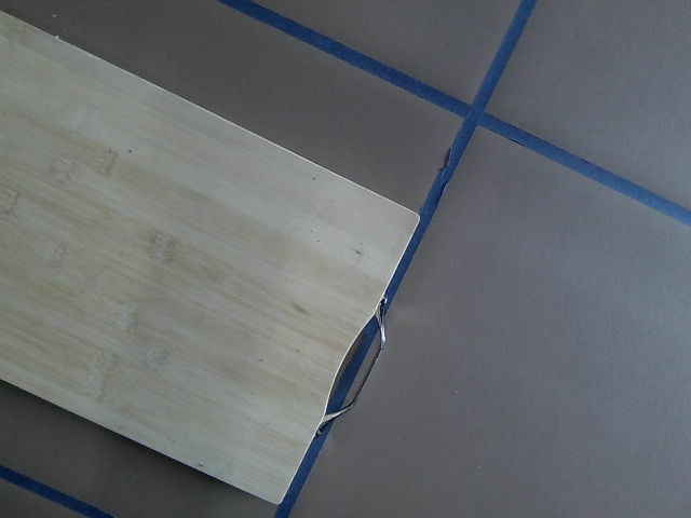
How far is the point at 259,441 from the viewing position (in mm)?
375

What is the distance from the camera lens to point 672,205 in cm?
37.7

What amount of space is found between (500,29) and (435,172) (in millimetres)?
114

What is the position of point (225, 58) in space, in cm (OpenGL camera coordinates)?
(-8.8, 14.4, -36.2)

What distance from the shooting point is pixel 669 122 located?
1.223 feet

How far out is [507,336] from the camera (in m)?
0.381

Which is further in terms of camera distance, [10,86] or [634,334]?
[634,334]

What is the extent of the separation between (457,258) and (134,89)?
265 millimetres

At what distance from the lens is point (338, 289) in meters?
0.367

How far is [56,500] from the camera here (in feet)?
1.246

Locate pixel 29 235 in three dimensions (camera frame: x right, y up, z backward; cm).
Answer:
(-22.8, 1.5, -35.9)

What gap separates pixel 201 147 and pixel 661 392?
395 mm

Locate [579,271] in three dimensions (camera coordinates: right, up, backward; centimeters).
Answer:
(17.6, -1.1, -37.9)

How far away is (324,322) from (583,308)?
0.648 ft

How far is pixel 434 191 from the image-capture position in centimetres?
37.2

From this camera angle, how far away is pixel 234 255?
36.3 centimetres

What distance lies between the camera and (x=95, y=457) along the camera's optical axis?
1.239ft

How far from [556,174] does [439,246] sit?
0.102 meters

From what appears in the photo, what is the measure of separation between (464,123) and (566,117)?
7.6 cm
